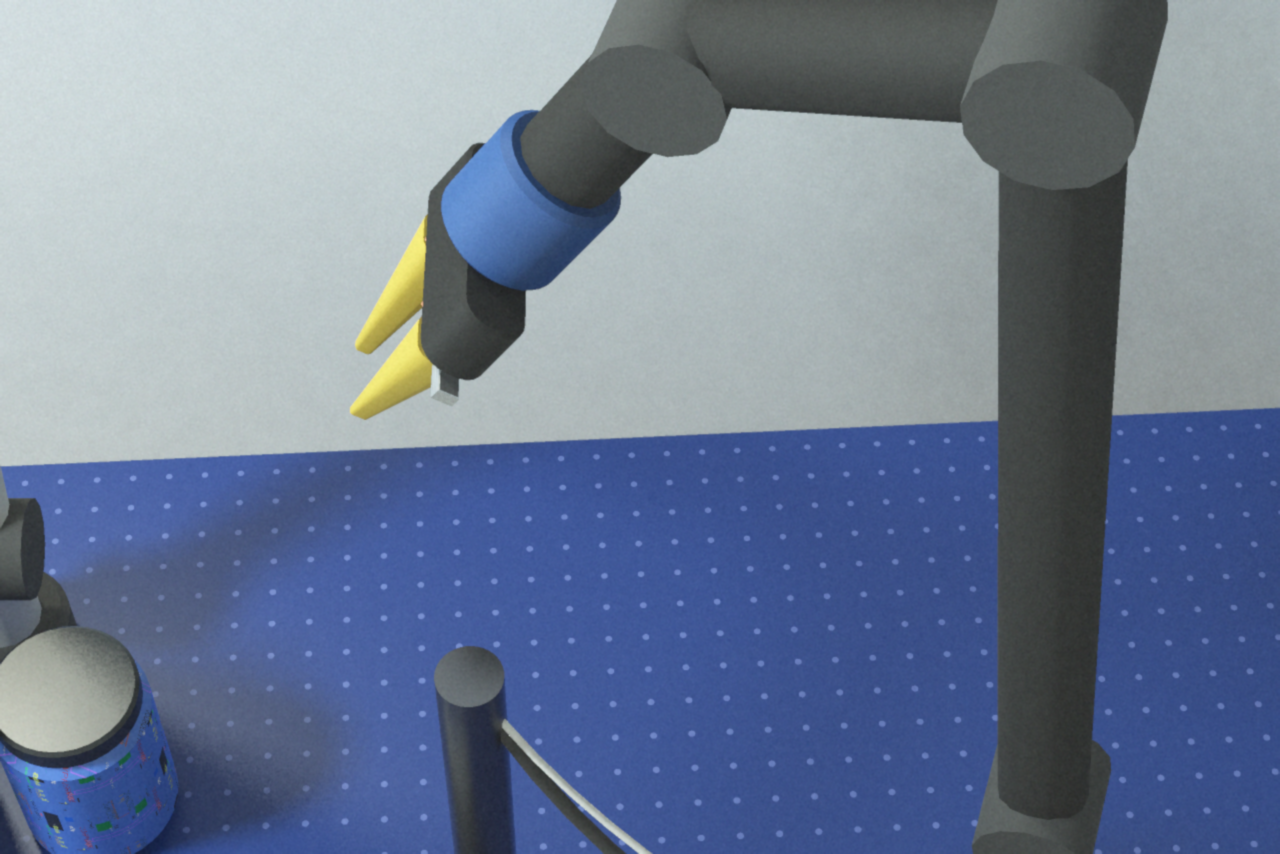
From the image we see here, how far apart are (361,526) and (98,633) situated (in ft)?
0.711

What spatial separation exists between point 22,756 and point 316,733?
0.183 metres

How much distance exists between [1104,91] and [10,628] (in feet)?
2.531

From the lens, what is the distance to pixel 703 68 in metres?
0.794

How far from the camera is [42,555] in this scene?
4.102 ft

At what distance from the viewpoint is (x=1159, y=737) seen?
1286mm

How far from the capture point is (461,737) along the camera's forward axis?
37.32 inches

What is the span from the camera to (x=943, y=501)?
1.377m

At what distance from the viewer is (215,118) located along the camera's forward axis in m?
1.598

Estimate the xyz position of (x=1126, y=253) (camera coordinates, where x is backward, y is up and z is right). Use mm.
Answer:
(-1777, 130, 366)

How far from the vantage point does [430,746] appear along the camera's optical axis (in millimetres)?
1278

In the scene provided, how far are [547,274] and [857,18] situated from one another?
18.6 cm

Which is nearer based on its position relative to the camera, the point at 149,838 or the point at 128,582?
the point at 149,838

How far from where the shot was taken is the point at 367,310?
177.2 centimetres

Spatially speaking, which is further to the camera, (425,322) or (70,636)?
(70,636)

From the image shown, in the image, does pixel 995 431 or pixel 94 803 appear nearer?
pixel 94 803

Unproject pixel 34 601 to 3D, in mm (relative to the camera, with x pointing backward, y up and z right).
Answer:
(-1269, -94, -325)
